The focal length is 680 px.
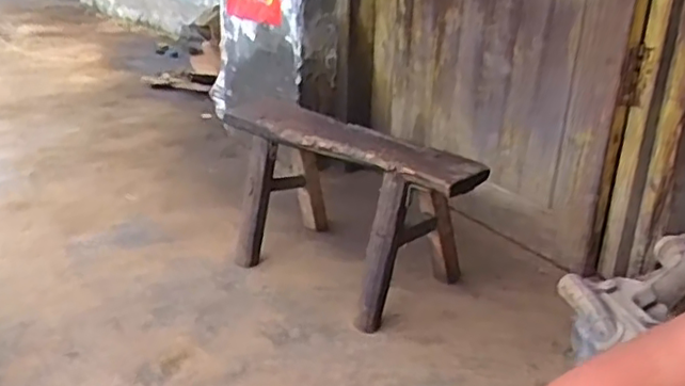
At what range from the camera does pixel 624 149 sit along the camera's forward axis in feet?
3.78

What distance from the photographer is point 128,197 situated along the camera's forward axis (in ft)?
5.29

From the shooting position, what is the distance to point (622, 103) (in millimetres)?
1154

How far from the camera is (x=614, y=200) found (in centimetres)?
121.2

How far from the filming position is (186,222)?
1.51 m

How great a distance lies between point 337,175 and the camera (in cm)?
167.9

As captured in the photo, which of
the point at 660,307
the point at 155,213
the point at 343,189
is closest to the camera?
the point at 660,307

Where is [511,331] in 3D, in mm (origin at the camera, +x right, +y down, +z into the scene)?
(275, 224, 1107)

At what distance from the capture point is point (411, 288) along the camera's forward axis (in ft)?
4.03

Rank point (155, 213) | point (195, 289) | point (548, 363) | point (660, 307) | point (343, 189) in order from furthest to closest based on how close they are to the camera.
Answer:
point (343, 189) > point (155, 213) > point (195, 289) > point (548, 363) > point (660, 307)

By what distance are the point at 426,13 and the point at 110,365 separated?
0.97m

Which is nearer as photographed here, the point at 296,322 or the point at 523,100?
the point at 296,322

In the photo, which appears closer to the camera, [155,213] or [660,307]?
[660,307]

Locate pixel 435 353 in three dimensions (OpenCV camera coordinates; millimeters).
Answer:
(145, 249, 1059)

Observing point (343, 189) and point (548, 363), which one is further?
point (343, 189)

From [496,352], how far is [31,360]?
72.2 centimetres

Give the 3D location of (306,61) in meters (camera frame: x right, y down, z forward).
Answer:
(-0.087, -0.320, 1.653)

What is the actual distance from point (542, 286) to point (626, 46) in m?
0.45

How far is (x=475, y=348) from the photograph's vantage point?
106.7cm

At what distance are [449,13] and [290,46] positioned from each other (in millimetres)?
406

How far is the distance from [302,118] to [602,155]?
538 millimetres

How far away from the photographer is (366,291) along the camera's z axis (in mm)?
1098

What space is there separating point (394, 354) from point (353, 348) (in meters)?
0.06
